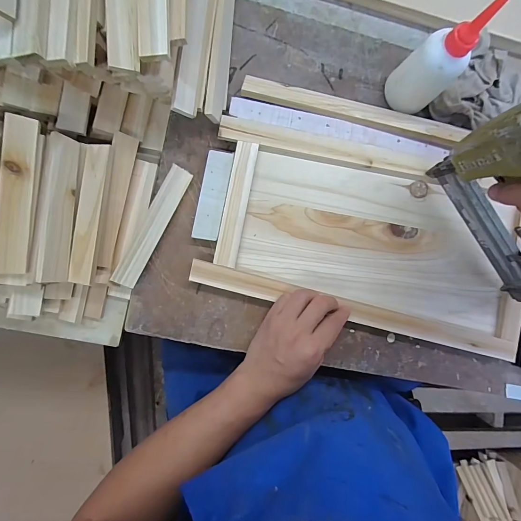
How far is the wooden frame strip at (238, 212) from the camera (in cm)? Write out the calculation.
Edge pixels: (248, 142), (223, 266)
True size: about 15.5 cm
Size in the image = sqrt((248 - 223)^2 + (266 - 142)^2) = 126 px
Focal length: about 310 px
Distance from the camera = focal length * true size / size in the image = 310 * 15.5 / 126 = 38.1 cm
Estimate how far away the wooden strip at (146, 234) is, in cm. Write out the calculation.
Edge pixels: (184, 169), (120, 285)
True size: about 16.0 cm
Size in the image = sqrt((184 - 120)^2 + (285 - 169)^2) = 132 px
Distance from the camera = focal length * true size / size in the image = 310 * 16.0 / 132 = 37.6 cm
